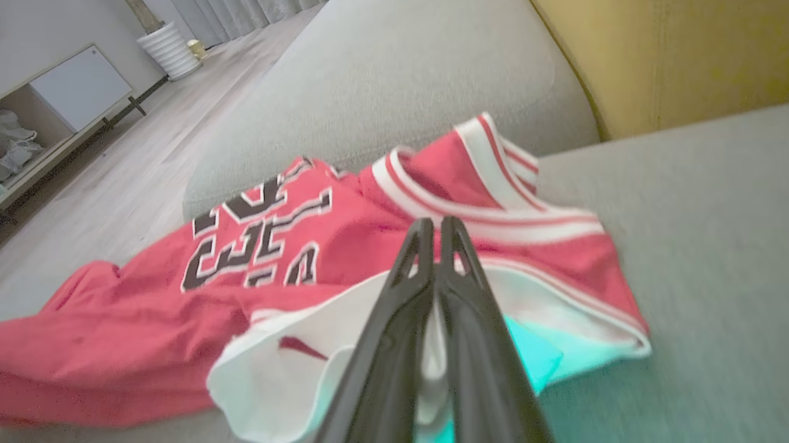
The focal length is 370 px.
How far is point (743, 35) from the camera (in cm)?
27.9
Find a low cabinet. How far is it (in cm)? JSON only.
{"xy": [23, 123], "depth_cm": 195.6}
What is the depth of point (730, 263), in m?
0.161
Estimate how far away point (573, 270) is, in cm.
15.9
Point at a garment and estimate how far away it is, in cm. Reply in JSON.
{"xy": [136, 345], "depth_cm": 17.9}
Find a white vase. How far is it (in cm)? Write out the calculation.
Position in the image: (167, 47)
Opposite edges: (155, 62), (186, 41)
Size in the image = √((186 − 155)² + (62 − 41)²) = 37 px
True size ≈ 29.0 cm
Distance from the camera = focal length × true size / size in the image = 370 × 29.0 / 37 = 290.0 cm
